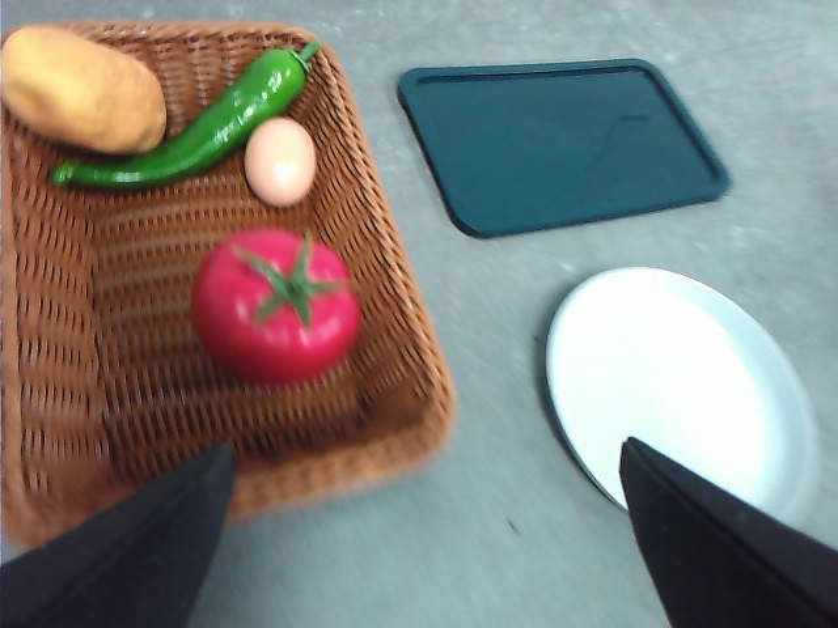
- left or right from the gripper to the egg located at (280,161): left
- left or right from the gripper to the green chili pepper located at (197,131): left
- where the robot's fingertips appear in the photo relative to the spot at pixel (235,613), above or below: above
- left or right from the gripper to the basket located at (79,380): left
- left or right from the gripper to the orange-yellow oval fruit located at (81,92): left
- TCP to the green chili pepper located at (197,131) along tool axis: 27.4 cm
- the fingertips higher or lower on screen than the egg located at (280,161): lower
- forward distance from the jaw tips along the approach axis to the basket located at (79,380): 16.0 cm
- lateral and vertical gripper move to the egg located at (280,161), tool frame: left 8.9 cm / up 3.2 cm
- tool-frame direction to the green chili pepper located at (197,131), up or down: up
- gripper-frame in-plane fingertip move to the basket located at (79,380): left 17.4 cm / down 6.3 cm
